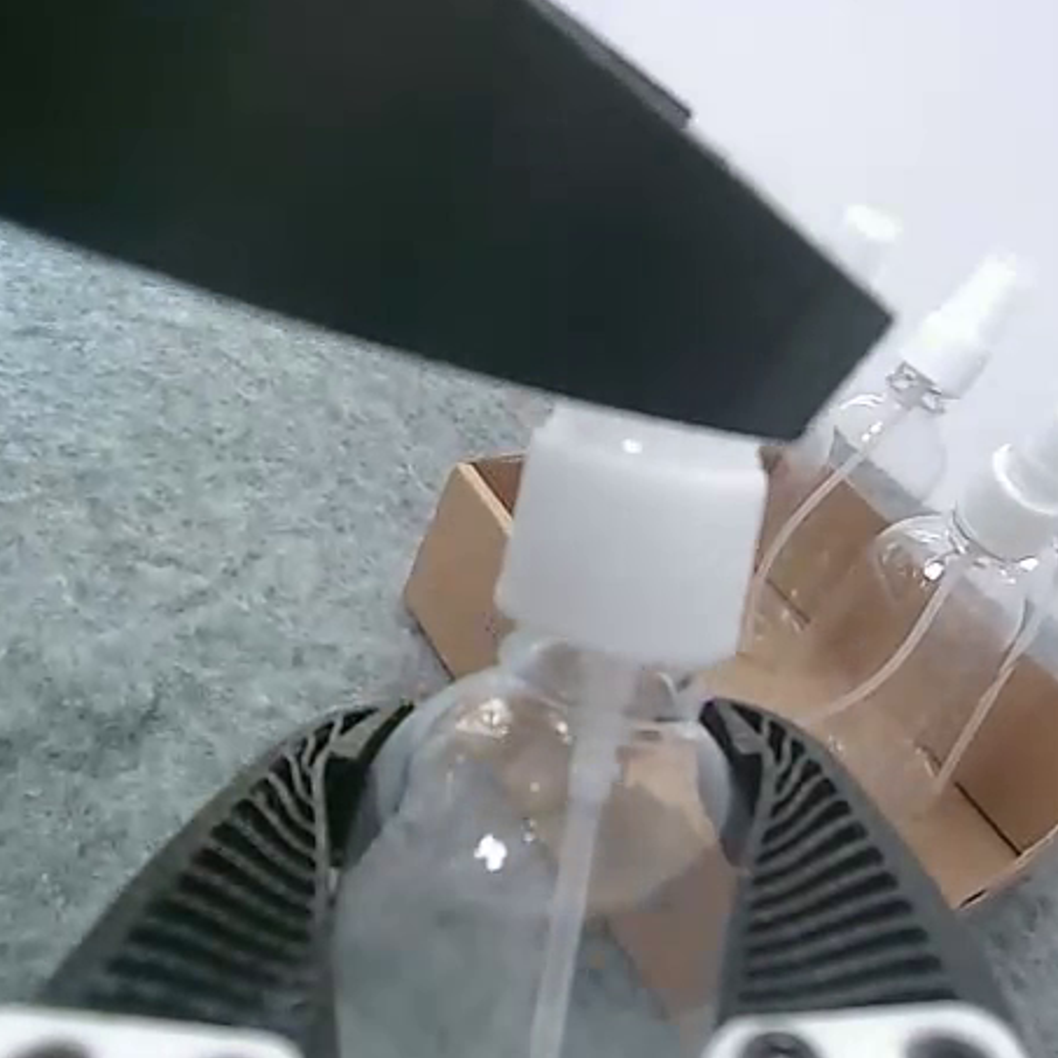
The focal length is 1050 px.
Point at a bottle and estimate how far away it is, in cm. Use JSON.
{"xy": [907, 643], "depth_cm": 26.9}
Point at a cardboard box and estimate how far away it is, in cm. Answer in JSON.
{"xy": [1047, 760], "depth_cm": 32.2}
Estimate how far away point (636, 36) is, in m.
0.597
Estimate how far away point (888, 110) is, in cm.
50.2
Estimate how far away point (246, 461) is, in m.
0.331
